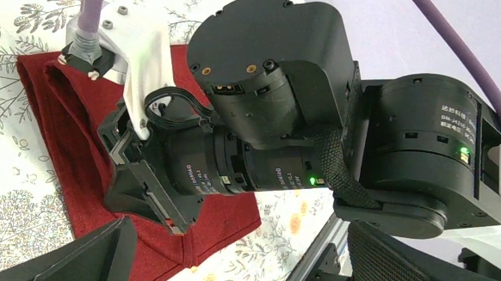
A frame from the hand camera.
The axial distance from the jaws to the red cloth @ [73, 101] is 0.173 m.
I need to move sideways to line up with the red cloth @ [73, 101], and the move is 0.146 m left.
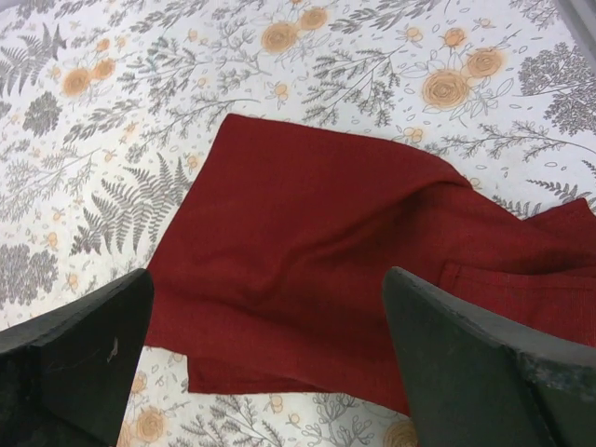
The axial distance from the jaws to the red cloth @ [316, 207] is 0.169 m.
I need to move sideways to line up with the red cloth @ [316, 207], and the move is 0.043 m right.
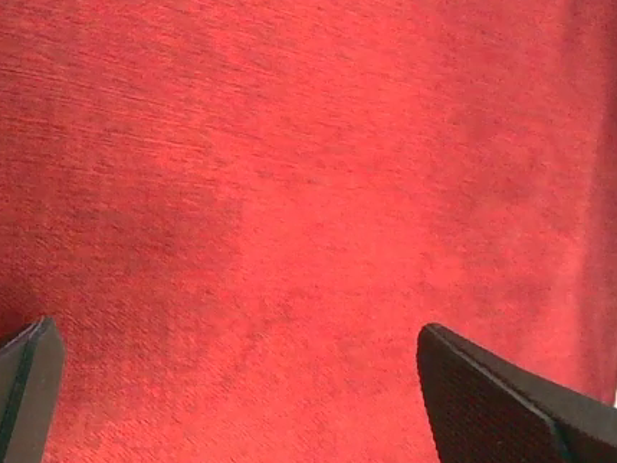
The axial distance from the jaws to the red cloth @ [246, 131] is 0.065 m.
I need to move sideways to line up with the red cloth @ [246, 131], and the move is 0.003 m right.
